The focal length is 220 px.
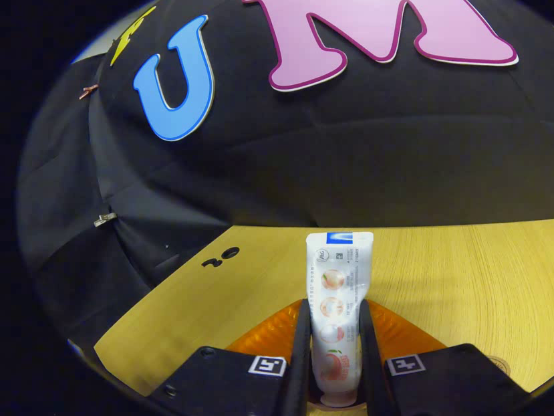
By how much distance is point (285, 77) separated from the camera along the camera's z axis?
26.6cm

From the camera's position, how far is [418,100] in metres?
0.203

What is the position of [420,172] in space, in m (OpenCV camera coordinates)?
(0.218, -0.064, 0.275)

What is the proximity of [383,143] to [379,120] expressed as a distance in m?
0.041

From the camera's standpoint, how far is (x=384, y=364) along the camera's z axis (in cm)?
5.5

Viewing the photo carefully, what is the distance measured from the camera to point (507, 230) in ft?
0.697

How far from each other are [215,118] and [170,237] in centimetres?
55.0

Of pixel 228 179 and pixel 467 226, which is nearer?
pixel 467 226

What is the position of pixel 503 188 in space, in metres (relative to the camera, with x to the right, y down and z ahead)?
(0.360, -0.038, 0.200)

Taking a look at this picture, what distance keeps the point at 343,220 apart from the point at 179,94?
473 millimetres

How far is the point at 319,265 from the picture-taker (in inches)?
5.12

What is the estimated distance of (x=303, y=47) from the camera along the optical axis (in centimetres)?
22.0

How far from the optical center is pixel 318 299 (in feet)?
0.403

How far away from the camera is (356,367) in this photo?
0.318ft

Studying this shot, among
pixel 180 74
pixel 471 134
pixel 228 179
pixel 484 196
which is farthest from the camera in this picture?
pixel 228 179

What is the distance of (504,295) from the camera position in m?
0.131

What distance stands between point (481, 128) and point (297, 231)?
1.444ft

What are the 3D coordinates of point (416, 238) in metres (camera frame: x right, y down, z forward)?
(0.252, 0.065, 0.329)

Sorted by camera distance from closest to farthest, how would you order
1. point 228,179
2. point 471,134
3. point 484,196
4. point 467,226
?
point 471,134
point 484,196
point 467,226
point 228,179

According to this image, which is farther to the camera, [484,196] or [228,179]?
[228,179]

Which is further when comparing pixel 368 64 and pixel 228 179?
pixel 228 179

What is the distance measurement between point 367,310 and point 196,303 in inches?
15.67

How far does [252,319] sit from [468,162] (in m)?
0.438
